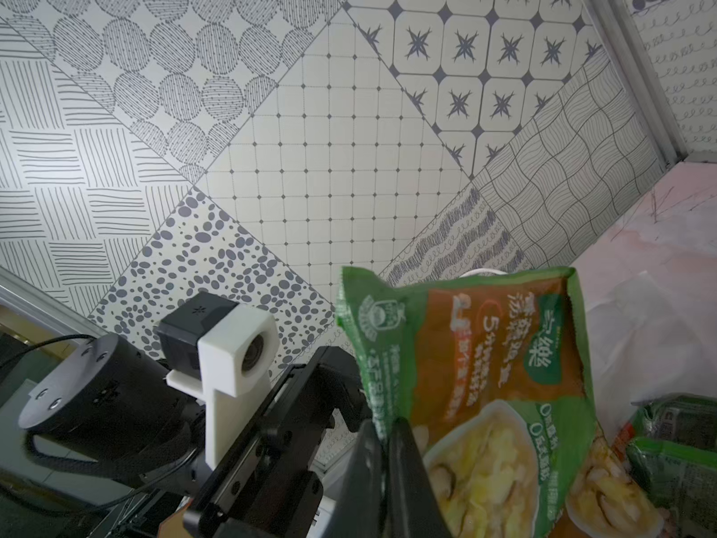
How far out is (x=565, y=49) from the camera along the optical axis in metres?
0.492

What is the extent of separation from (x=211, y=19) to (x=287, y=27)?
10.4 centimetres

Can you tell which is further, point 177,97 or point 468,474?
point 177,97

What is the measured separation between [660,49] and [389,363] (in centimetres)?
71.4

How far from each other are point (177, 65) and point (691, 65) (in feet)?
2.612

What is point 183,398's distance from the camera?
222 mm

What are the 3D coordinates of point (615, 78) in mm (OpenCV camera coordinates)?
(478, -329, 514)

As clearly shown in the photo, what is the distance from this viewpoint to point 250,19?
0.444m

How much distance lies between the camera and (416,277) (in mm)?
612

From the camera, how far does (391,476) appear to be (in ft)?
0.233

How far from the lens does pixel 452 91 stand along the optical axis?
0.500 m

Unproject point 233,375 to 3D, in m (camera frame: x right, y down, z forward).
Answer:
(-0.057, 0.045, 0.145)

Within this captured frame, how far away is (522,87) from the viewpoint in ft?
1.662

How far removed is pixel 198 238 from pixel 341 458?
573 millimetres

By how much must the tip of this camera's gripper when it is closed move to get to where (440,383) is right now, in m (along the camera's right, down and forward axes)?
(0.021, -0.011, 0.010)

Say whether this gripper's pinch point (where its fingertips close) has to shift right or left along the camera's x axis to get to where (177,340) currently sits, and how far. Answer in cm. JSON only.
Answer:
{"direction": "left", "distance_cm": 9.1}

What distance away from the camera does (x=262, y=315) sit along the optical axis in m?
0.158

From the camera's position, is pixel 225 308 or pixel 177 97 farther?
pixel 177 97

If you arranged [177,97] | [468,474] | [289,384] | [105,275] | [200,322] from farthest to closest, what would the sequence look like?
[105,275] → [177,97] → [289,384] → [200,322] → [468,474]

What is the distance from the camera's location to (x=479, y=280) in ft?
0.374

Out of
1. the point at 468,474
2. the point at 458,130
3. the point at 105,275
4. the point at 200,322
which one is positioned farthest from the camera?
the point at 105,275

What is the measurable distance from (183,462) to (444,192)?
0.513 metres

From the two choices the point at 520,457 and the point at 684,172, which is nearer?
the point at 520,457

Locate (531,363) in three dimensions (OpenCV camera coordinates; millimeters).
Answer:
(75, 38, 125)

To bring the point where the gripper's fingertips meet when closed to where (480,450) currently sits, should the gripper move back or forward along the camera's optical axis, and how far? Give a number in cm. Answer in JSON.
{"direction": "forward", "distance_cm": 2.4}

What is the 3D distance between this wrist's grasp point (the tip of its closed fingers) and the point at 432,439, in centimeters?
2.3

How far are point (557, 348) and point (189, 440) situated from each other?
0.756 feet
